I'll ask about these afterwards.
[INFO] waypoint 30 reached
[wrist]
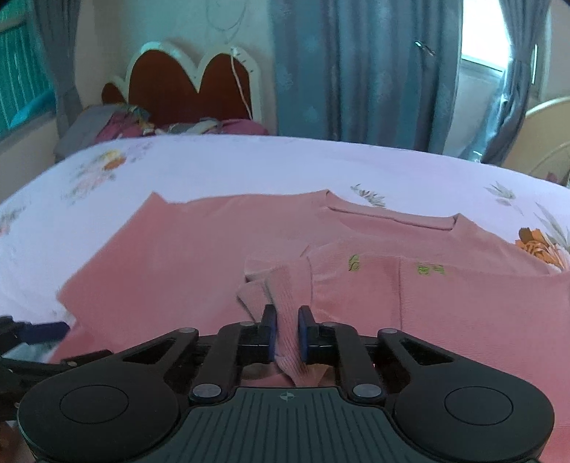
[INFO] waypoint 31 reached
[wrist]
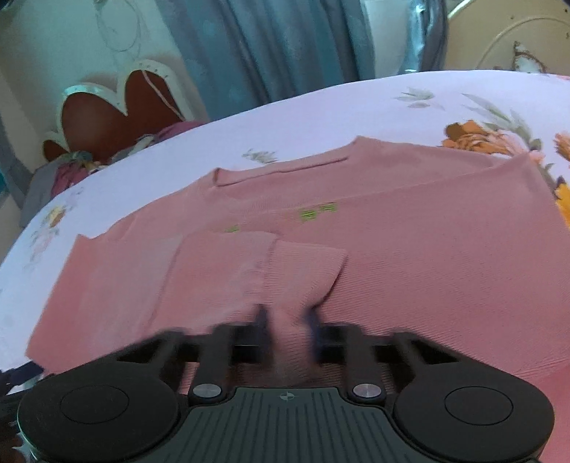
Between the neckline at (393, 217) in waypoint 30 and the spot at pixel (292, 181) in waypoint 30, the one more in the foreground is the neckline at (393, 217) in waypoint 30.
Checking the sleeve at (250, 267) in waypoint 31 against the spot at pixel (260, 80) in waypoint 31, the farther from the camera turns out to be the spot at pixel (260, 80) in waypoint 31.
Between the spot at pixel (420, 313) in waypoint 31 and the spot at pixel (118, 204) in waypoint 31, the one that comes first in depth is the spot at pixel (420, 313) in waypoint 31.
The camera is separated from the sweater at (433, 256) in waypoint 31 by 6.4 inches.
